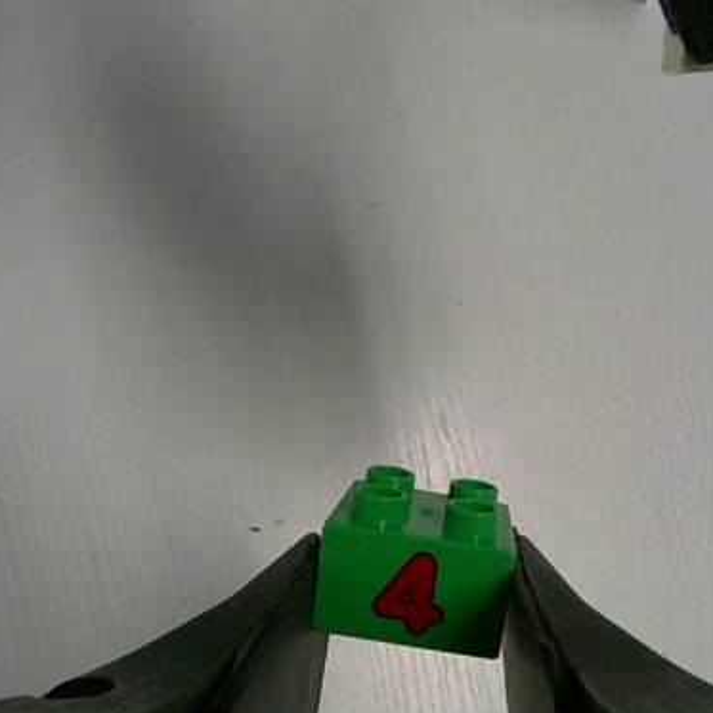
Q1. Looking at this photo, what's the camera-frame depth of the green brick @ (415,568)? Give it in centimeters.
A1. Roughly 12.2 centimetres.

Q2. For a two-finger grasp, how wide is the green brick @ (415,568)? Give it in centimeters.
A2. Around 3.1 centimetres across.

